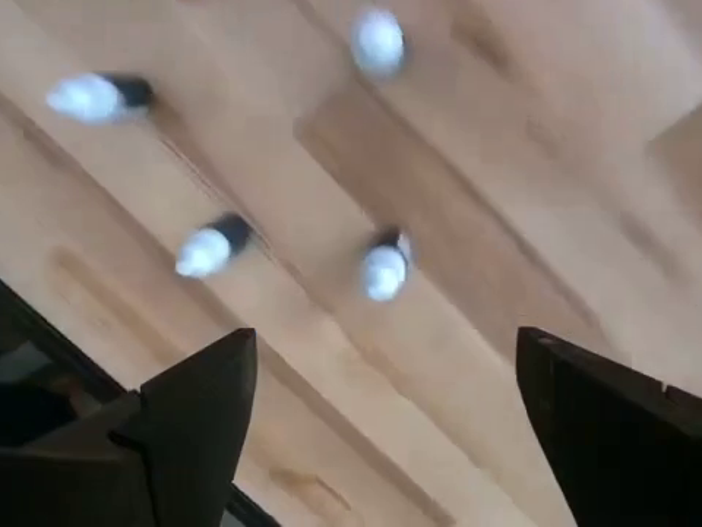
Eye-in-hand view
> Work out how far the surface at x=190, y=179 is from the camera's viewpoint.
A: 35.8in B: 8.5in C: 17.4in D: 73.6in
B: 8.5in
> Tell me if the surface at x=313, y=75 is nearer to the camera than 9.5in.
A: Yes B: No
A: Yes
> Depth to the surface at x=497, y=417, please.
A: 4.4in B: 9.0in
B: 9.0in
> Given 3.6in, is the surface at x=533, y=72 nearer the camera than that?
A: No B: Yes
A: No
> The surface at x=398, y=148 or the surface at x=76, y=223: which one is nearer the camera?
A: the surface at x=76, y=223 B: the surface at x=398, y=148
B: the surface at x=398, y=148
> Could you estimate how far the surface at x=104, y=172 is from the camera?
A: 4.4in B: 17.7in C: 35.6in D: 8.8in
D: 8.8in
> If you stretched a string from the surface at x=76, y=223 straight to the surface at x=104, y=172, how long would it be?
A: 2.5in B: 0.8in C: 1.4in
C: 1.4in
